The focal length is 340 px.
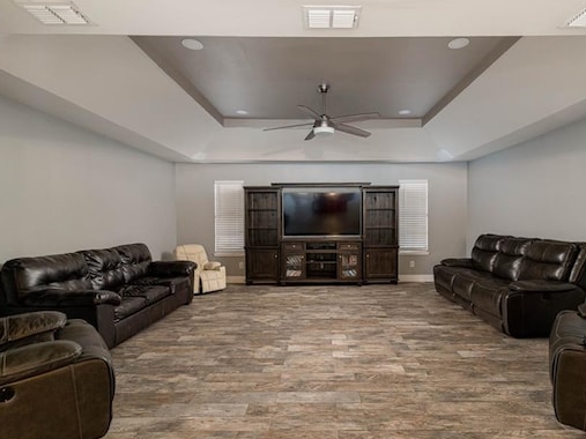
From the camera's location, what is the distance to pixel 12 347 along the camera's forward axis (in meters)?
2.57

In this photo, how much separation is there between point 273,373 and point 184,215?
5418 millimetres

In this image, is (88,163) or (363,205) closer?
(88,163)

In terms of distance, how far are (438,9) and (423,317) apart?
397 cm

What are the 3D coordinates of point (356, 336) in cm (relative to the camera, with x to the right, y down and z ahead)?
(79, 143, 406)

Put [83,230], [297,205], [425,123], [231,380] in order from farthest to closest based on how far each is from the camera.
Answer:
[297,205]
[425,123]
[83,230]
[231,380]

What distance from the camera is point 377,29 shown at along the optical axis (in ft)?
7.56

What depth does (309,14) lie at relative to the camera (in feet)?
7.04

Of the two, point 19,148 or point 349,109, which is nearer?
point 19,148

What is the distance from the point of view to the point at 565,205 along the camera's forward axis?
172 inches

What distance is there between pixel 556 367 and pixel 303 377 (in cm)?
197

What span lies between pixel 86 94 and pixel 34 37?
0.86 meters

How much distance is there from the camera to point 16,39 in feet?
9.33

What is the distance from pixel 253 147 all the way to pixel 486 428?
6027 mm

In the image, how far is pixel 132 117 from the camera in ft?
15.2

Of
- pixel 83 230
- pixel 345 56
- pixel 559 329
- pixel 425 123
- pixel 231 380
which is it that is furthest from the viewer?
pixel 425 123

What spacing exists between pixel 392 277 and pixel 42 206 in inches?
235

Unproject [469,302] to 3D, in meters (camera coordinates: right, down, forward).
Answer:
(2.59, 1.21, 4.71)

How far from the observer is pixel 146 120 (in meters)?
4.91

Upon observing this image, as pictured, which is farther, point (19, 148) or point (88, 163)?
point (88, 163)

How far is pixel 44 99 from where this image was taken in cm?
372

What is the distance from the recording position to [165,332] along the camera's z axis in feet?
14.7

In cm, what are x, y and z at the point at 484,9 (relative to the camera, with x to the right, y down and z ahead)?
(119, -130, 200)
